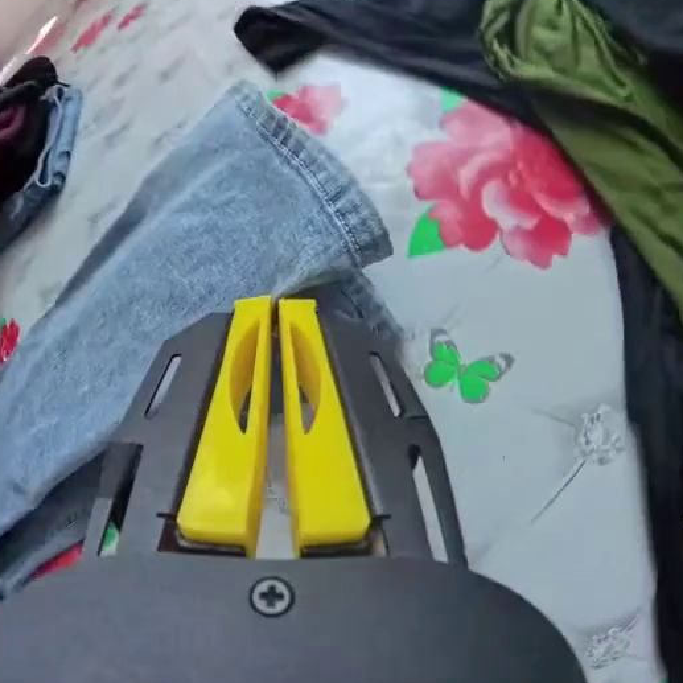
The vector from the surface at 328,37 to the surface at 514,484 has a length of 37.2 centimetres.
The surface at 396,210 has a depth from the camera of 23.5 centimetres.
The camera sees the surface at 538,374 at a depth of 19.6 centimetres.
The offset in depth of the surface at 328,37 relative to the surface at 568,249 is 6.9 centimetres.
